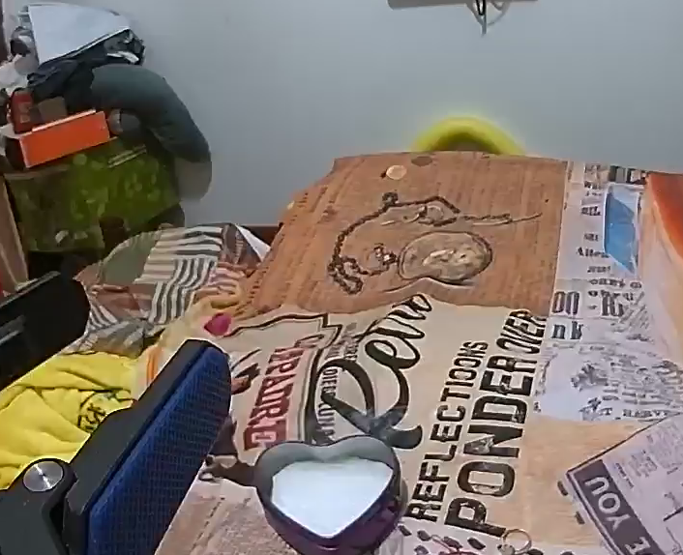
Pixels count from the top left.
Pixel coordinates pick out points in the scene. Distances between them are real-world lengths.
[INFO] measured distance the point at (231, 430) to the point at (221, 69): 156 cm
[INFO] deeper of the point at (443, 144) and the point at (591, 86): The point at (443, 144)
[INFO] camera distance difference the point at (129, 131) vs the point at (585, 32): 39 cm
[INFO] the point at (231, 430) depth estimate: 50 cm
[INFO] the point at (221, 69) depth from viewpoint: 181 cm
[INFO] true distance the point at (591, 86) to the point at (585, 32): 15 cm
